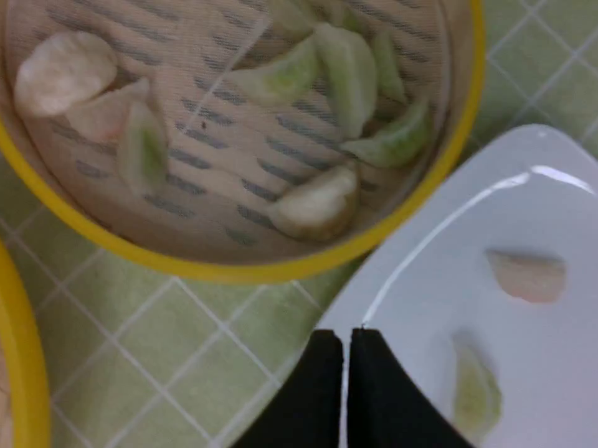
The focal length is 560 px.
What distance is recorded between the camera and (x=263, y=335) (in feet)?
1.109

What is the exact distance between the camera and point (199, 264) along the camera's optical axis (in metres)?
0.280

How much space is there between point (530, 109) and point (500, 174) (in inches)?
2.25

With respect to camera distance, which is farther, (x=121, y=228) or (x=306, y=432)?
(x=121, y=228)

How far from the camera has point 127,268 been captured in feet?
1.124

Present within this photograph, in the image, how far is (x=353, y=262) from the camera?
0.343m

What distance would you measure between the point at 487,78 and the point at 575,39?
0.234 feet

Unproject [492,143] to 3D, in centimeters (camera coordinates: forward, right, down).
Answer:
(33.9, 11.9, -5.0)

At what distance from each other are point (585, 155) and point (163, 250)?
25.7 cm

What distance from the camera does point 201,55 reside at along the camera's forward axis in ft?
1.111

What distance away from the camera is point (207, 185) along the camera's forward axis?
32.5cm

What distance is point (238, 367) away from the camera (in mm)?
335

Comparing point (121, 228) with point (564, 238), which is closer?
point (121, 228)

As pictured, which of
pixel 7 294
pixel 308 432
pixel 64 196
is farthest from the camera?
pixel 64 196

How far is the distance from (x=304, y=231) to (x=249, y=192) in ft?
0.134

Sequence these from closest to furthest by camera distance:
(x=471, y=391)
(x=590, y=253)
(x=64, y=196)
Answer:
(x=64, y=196), (x=471, y=391), (x=590, y=253)

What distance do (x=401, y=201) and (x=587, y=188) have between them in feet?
0.462

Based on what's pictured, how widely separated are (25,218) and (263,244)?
0.146 metres

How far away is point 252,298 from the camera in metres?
0.342

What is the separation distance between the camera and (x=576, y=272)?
34.6cm

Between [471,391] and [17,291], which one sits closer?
[17,291]

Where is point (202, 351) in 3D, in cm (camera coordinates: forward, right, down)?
(33.6, -5.7, 7.5)

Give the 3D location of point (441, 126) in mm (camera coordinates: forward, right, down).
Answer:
(310, 80, -54)
